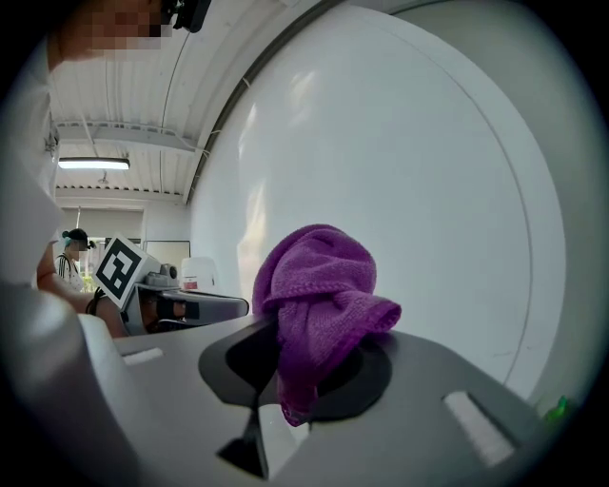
Depth estimate for the point at (260, 179), please. [cm] Leave out the unit. Answer: 59.9
How far from the camera would you say the point at (193, 242) is in cm? Leave out the unit. Answer: 223.8
Which is nearer to the camera, would you say: the point at (210, 285) or the point at (422, 194)? Answer: point at (422, 194)
Can you estimate how far the point at (207, 211) is from the point at (414, 308) in cm? Leave out the unit. Answer: 176.1
Guess how far the point at (414, 308) is from the lens. [cm] Leave out the unit. Answer: 22.5
I'm trying to tell which is farther from the camera, the point at (207, 211) or the point at (318, 181). Answer: point at (207, 211)
